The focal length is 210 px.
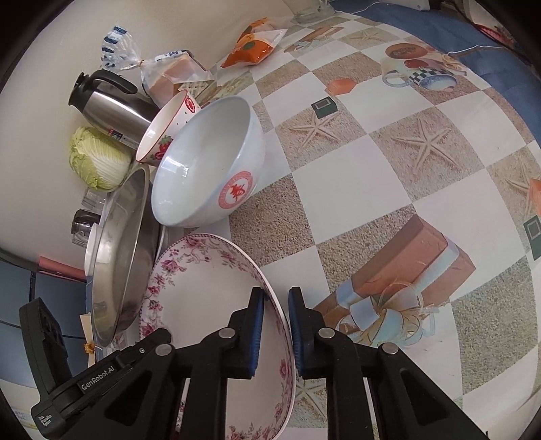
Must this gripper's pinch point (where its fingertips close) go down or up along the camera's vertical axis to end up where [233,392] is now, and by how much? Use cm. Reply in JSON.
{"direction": "down", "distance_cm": 7.9}

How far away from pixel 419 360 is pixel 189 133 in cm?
24.3

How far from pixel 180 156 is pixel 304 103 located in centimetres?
12.7

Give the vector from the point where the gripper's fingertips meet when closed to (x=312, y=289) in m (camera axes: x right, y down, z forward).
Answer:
(0.022, -0.006, -0.008)

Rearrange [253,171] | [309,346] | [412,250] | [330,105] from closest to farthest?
[309,346], [412,250], [253,171], [330,105]

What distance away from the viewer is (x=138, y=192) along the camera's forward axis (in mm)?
242

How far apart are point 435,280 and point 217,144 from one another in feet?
0.64

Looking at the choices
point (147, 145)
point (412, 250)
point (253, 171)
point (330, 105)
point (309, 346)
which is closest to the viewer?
point (309, 346)

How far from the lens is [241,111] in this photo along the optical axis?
133 mm

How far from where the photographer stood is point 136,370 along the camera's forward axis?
0.162 ft

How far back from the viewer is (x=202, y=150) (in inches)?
6.86

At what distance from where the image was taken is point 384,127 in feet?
0.38

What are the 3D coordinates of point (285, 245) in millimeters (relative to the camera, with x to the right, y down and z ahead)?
(8, 5, 138)

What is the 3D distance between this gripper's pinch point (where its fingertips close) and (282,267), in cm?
1.9

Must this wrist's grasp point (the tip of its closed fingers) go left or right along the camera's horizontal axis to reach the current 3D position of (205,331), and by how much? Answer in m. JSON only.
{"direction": "left", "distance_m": 0.056}

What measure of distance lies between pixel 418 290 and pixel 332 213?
7.0 centimetres

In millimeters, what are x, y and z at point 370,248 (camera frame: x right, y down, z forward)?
(54, 5, 108)

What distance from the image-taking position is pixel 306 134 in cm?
15.2

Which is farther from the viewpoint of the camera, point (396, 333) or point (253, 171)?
point (253, 171)

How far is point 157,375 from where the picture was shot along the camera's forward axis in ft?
0.16

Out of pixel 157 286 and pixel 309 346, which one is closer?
pixel 309 346

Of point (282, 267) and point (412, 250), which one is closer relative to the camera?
point (412, 250)

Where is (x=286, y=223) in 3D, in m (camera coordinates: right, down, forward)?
(0.008, -0.010, 0.142)

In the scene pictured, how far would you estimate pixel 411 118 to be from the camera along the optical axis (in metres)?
0.11

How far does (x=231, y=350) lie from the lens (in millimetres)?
69

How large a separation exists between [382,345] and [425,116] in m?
0.15

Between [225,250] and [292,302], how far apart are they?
0.06 m
